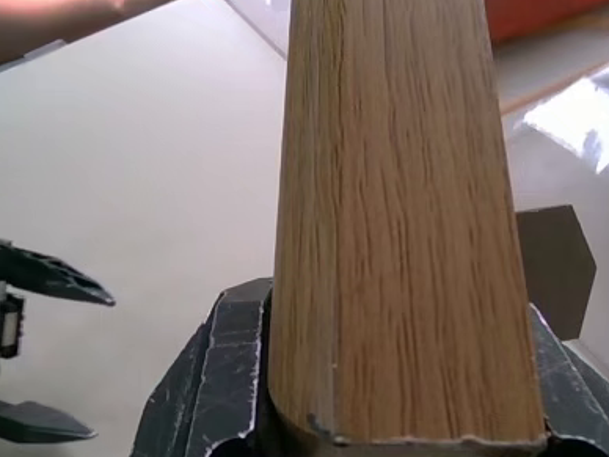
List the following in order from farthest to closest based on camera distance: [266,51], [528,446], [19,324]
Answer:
[266,51]
[19,324]
[528,446]

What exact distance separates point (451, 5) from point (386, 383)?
5.4 centimetres

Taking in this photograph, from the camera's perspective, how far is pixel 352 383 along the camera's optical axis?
0.194 ft

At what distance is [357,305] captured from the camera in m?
0.062

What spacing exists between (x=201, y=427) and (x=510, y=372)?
32mm

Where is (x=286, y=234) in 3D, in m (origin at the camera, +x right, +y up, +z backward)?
(-0.002, -0.001, -0.074)

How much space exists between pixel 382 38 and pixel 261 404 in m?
0.048

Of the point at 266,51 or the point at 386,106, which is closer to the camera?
the point at 386,106

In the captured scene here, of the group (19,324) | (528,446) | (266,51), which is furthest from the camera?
(266,51)

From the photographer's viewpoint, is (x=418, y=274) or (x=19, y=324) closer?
(x=418, y=274)

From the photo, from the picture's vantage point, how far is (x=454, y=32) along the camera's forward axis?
8.4cm

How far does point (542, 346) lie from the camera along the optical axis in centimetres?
7.3

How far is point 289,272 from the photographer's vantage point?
70 mm

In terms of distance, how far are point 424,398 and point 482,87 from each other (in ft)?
0.134

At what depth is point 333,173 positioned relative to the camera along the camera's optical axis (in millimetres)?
69

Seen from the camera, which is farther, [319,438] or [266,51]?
[266,51]

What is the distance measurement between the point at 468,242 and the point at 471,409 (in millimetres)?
18

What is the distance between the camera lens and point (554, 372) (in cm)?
6.8

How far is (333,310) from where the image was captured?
6.2 cm

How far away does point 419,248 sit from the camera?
6.6cm

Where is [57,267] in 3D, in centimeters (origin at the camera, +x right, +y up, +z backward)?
(-12.7, -2.0, -31.9)

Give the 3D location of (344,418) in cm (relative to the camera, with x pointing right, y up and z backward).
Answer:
(0.4, -1.8, -5.8)
